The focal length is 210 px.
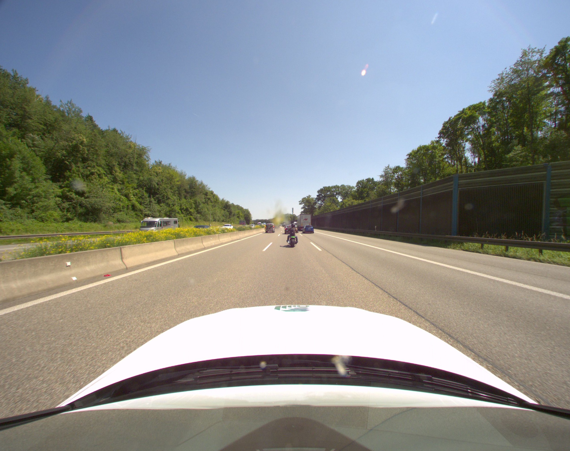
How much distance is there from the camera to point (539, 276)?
5.91 metres

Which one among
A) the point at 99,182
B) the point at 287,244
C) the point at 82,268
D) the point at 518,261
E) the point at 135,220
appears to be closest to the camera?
the point at 82,268

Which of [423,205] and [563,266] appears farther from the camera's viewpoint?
[423,205]

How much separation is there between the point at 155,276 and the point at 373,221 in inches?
1097

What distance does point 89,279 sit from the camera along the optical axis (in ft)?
20.2

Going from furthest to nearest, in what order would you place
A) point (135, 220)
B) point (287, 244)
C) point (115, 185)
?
point (115, 185), point (135, 220), point (287, 244)

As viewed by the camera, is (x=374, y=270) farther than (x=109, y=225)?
No

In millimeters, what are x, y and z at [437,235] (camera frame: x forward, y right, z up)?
(14623, 10194, -777)

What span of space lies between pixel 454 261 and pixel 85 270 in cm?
1256

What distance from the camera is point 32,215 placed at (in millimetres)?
27874

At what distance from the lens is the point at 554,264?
7.56m

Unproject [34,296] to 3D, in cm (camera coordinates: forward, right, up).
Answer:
(476, -569, -158)

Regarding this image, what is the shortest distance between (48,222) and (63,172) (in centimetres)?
1421

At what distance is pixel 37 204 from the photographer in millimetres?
29516

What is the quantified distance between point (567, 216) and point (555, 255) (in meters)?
5.60

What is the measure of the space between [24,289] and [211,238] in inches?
450

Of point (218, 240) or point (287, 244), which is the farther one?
point (218, 240)

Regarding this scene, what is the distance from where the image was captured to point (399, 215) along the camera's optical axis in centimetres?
2244

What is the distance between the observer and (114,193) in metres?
45.4

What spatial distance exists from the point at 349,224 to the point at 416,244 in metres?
25.8

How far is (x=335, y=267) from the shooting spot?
744 cm

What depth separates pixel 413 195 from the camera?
20.3m

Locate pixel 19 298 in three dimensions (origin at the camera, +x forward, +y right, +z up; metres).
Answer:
(4.62, -5.85, -1.58)
